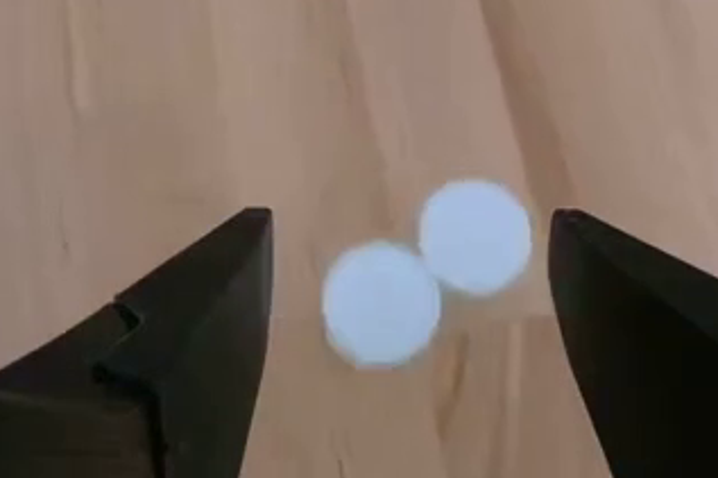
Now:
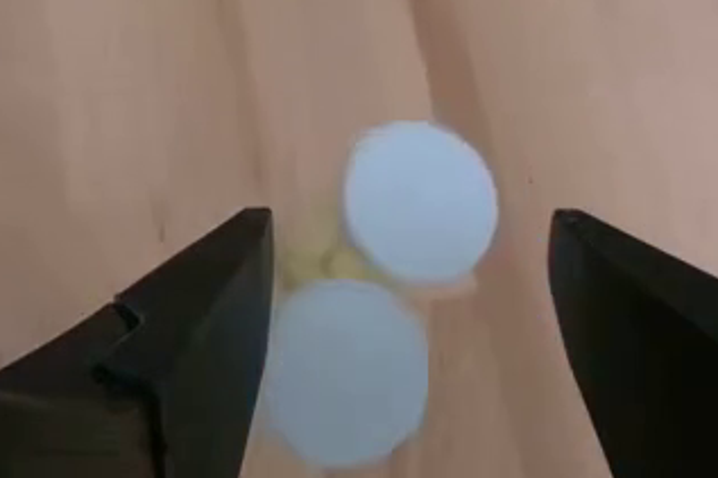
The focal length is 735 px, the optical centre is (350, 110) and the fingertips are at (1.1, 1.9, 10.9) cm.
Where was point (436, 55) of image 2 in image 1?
[524, 118]
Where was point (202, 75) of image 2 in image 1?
[337, 146]
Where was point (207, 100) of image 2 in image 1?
[342, 165]
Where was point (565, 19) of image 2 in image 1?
[640, 77]
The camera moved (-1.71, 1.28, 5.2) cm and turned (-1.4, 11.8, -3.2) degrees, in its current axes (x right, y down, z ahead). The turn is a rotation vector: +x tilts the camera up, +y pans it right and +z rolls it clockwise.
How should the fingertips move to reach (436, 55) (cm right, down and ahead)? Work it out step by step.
Match in image 1: (524, 118)
Lens distortion: small
Corrected for the turn = (524, 118) rotated by (1.4, -11.8, 3.2) degrees = (369, 105)
Disparity in x = 369 - 436 = -67 px
Pixels from centre = 369 - 350 = 19 px
Depth = (focal length * move right - pixels from centre * move ahead) / disparity = (735 * (-1.71) - 19 * 5.2) / (-67) = (-1256.85 - 98.8) / (-67) = -1355.65 / (-67) = 20.2 cm
Right of the camera = (x - centre x) * depth / focal length = (436 - 350) * 20.2 / 735 = 2.4 cm
Down from the camera = (y - centre y) * depth / focal length = (55 - 110) * 20.2 / 735 = -1.5 cm
Offset = (right, down, depth) - fingertips = (2.4, -1.5, 20.2) - (1.1, 1.9, 10.9) = (1.3, -3.4, 9.3) cm
Would closing now pinch that exact spot? no
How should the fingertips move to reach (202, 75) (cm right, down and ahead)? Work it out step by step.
Match in image 1: (337, 146)
Lens distortion: small
Corrected for the turn = (337, 146) rotated by (1.4, -11.8, 3.2) degrees = (181, 124)
Disparity in y = 124 - 75 = 49 px
Pixels from centre = 124 - 110 = 14 px
Depth = (focal length * move down - pixels from centre * move ahead) / disparity = (735 * 1.28 - 14 * 5.2) / 49 = (940.8 - 72.8) / 49 = 868 / 49 = 17.7 cm
Right of the camera = (x - centre x) * depth / focal length = (202 - 350) * 17.7 / 735 = -3.6 cm
Down from the camera = (y - centre y) * depth / focal length = (75 - 110) * 17.7 / 735 = -0.8 cm
Offset = (right, down, depth) - fingertips = (-3.6, -0.8, 17.7) - (1.1, 1.9, 10.9) = (-4.7, -2.7, 6.8) cm
Would closing now pinch that exact spot? no
